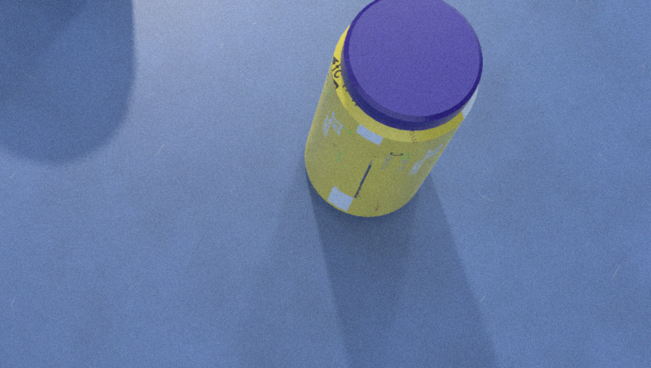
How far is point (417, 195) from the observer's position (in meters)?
0.642

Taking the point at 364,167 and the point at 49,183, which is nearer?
the point at 364,167

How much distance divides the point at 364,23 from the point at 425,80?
3.7cm

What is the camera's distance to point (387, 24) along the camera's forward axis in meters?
0.509

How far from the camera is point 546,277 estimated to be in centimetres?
63.6

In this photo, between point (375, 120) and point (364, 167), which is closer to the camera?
point (375, 120)

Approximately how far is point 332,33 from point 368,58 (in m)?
0.166

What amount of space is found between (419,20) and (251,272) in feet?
0.586

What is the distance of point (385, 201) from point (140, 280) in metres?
0.135

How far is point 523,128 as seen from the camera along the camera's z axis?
0.662m

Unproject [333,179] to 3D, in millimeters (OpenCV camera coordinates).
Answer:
(4, -3, 593)

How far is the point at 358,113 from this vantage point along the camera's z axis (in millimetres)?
514

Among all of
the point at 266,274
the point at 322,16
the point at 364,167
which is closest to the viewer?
the point at 364,167

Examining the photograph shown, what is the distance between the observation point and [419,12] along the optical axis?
51.3 centimetres

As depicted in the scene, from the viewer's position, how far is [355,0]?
67.4 centimetres

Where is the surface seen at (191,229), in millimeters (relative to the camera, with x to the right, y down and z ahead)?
(-72, 24, 620)

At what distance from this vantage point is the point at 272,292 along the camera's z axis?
2.019ft
